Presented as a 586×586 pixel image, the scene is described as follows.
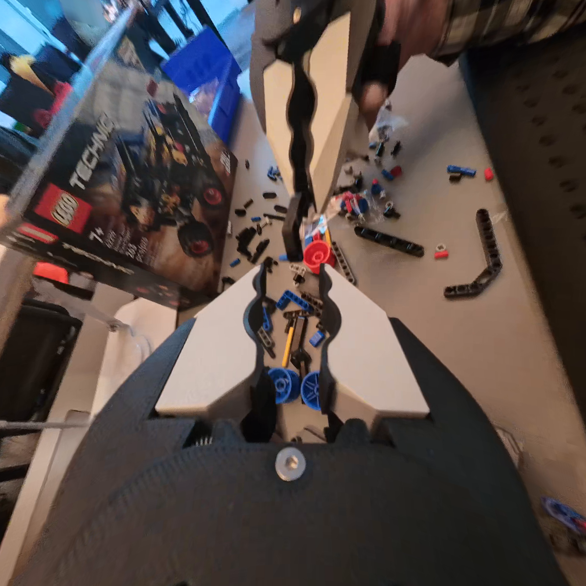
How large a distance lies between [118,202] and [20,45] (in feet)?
20.494

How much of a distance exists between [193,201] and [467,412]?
343mm

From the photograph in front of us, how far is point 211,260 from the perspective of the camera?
0.332 meters

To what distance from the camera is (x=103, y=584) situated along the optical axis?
36 millimetres

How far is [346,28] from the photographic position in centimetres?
13.3

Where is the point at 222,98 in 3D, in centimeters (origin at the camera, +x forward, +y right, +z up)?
(43.7, -12.4, 34.5)

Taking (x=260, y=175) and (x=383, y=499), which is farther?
(x=260, y=175)

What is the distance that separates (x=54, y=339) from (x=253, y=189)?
4.065 ft

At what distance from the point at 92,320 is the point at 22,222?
367mm

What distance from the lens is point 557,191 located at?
170 millimetres

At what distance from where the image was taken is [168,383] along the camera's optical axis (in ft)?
0.227

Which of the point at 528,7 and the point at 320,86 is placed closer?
the point at 320,86

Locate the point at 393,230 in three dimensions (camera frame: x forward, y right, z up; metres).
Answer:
(0.241, 0.098, 0.061)

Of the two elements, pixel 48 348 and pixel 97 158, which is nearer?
pixel 97 158

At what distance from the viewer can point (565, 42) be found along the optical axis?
198 millimetres

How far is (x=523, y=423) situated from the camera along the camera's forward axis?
5.99 inches

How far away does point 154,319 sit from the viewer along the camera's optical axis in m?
0.374
